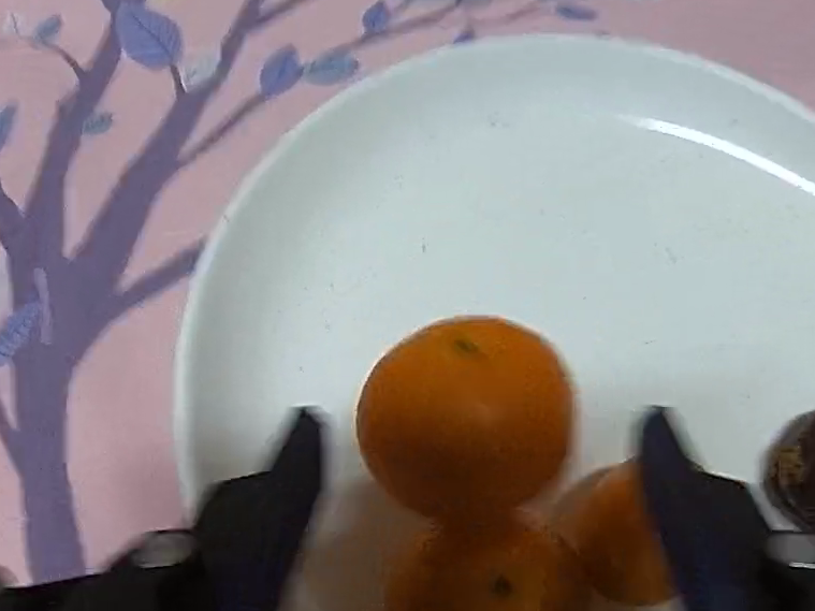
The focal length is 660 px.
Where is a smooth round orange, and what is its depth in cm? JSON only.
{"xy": [467, 407], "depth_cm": 10.8}
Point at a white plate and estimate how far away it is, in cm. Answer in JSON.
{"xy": [706, 247], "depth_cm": 22.3}
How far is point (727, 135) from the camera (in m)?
0.24
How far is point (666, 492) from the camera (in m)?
0.09
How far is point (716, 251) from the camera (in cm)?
22.2
